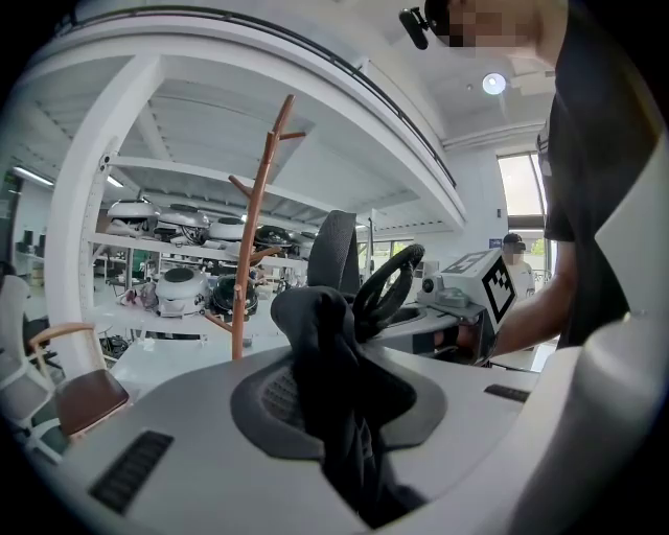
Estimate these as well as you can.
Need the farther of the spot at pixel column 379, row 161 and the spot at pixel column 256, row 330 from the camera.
spot at pixel column 379, row 161
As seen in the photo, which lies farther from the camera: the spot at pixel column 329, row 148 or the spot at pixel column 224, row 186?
spot at pixel column 329, row 148
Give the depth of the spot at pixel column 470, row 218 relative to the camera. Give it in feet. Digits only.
11.3
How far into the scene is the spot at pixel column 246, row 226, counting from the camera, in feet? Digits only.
1.4
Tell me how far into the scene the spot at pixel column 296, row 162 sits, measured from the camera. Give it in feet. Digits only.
7.6
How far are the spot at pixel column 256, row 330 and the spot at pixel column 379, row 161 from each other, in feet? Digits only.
7.1
